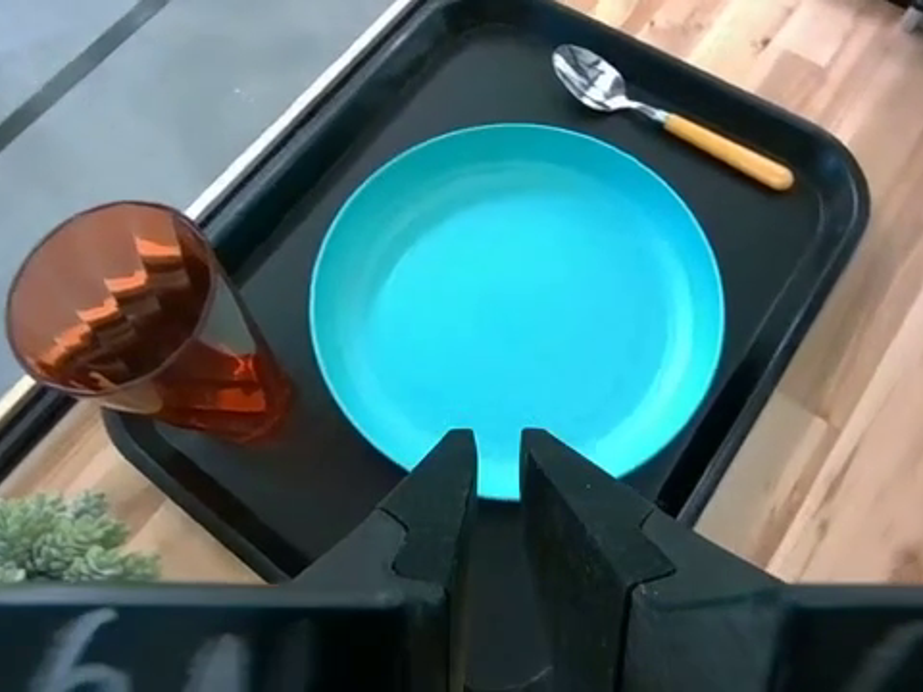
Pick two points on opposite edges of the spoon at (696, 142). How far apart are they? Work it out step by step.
Actual size ≈ 19.0 cm
Edges: (553, 57), (776, 190)
Apparent size = √((776 − 553)² + (190 − 57)²) = 260 px
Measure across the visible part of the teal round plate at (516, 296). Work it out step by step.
Actual size ≈ 25.2 cm
Edges: (317, 352), (717, 264)
Apparent size = √((717 − 317)² + (352 − 264)²) = 410 px
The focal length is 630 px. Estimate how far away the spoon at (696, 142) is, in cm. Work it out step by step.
Distance from the camera = focal length × actual size ÷ apparent size = 630 × 19.0 ÷ 260 = 46.0 cm
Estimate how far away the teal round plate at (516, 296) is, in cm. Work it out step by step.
Distance from the camera = focal length × actual size ÷ apparent size = 630 × 25.2 ÷ 410 = 38.7 cm
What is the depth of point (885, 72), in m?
0.477
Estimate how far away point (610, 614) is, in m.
0.066
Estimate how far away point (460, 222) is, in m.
0.438
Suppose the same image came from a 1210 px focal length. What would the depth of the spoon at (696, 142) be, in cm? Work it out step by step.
Distance from the camera = focal length × actual size ÷ apparent size = 1210 × 19.0 ÷ 260 = 88.4 cm
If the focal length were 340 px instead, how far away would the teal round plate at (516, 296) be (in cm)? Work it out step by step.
Distance from the camera = focal length × actual size ÷ apparent size = 340 × 25.2 ÷ 410 = 20.9 cm
